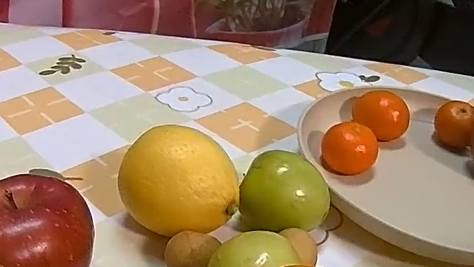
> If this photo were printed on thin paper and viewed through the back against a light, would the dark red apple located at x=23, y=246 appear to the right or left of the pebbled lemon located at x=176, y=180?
right
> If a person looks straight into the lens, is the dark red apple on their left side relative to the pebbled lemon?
no
